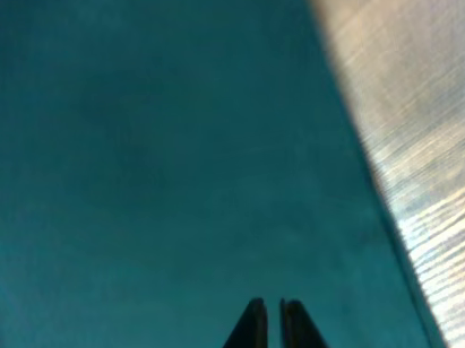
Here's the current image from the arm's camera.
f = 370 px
What lateral offset do the fingertips have to make up to be aligned with the dark fabric seen at (x=151, y=193)? 5.7 centimetres left
Along the gripper's pointing direction, would the dark fabric seen at (x=151, y=193) lie beyond a 4.2 centimetres advance? (Y/N) Y
